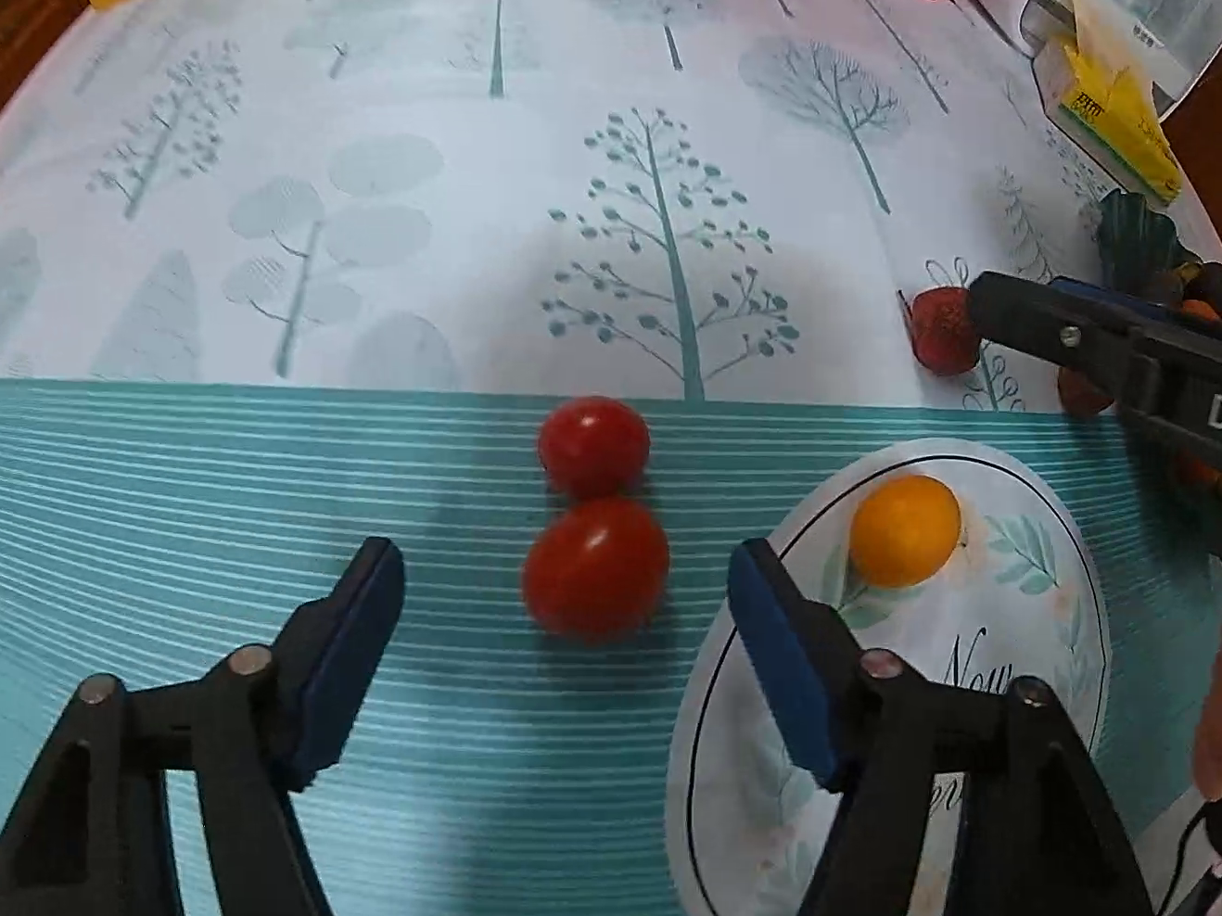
- Range to the orange at <910, 525>?
a) 8 cm
b) 13 cm
- b
- Looking at the picture, what's the actual width of the red tomato at <595, 570>?
a) 3 cm
b) 12 cm
c) 23 cm
d) 6 cm
- a
- Work out which of the white plate at <1012, 604> and the red tomato at <595, 570> is closer to the camera.
a) the white plate
b) the red tomato
- b
